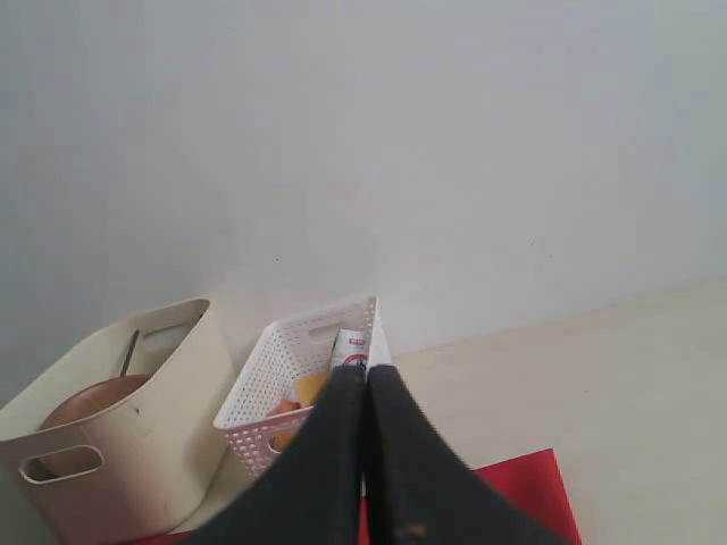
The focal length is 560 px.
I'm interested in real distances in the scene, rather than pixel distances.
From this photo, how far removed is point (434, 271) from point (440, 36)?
25.5 centimetres

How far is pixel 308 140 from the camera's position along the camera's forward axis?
0.61m

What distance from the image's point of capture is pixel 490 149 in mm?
593

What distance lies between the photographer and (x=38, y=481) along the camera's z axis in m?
0.51

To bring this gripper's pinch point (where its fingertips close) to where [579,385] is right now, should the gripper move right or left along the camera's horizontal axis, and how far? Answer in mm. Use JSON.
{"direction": "right", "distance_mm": 203}

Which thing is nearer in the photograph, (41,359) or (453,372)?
(453,372)

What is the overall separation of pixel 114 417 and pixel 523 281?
44.3cm

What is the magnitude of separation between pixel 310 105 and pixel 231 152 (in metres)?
0.10

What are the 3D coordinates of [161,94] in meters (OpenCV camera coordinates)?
(-0.213, -0.167, 0.603)

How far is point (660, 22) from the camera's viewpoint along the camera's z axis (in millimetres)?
534

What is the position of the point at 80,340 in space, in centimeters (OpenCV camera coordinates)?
(-36.5, 11.6, 73.3)

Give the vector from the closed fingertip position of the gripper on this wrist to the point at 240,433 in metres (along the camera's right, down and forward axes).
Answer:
(-0.108, 0.127, 0.375)

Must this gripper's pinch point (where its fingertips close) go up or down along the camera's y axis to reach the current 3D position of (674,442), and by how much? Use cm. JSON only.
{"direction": "down", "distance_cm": 11.2}

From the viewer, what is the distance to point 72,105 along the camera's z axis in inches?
24.30

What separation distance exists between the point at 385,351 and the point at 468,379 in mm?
100

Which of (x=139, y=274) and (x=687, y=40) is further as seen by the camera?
(x=139, y=274)

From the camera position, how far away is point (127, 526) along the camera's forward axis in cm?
51.5

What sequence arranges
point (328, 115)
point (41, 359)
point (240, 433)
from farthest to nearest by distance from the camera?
point (41, 359)
point (328, 115)
point (240, 433)

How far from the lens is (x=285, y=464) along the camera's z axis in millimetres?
78

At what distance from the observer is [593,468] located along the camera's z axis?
0.43 metres

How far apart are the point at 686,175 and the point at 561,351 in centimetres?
22.4

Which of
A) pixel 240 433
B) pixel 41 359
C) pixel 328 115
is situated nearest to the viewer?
pixel 240 433

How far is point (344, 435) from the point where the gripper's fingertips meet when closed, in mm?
34

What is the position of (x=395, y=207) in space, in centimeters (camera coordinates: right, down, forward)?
(3.9, -4.9, 62.7)

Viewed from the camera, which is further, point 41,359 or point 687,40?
point 41,359

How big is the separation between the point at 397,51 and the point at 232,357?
16.74 inches

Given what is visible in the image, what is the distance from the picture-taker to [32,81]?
0.61 m
